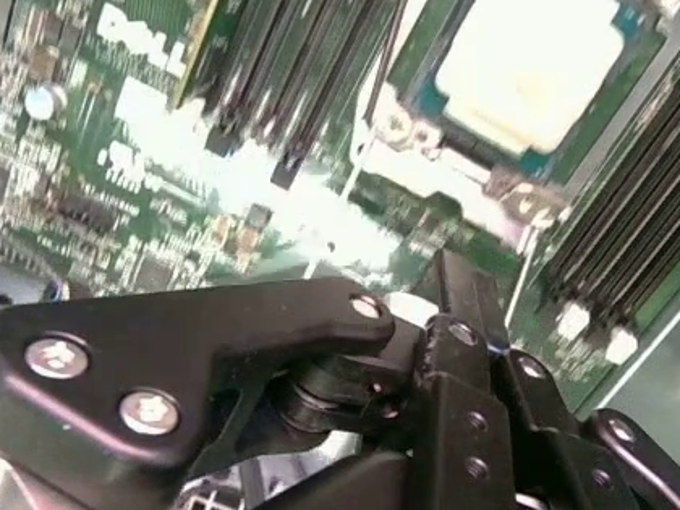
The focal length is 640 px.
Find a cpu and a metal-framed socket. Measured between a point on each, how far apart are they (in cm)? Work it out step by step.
Cpu: at (541, 42), depth ≈ 18.2 cm
Metal-framed socket: at (518, 188), depth ≈ 20.4 cm
Gap in the image plane ≈ 3.7 cm
Depth gap = 20.4 − 18.2 = 2.2 cm
Total distance = √(gap in the image plane² + depth gap²) = √(3.7² + 2.2²) = 4.3 cm
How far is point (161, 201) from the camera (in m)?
0.212
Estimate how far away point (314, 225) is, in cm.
21.7
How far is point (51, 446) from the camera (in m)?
0.067
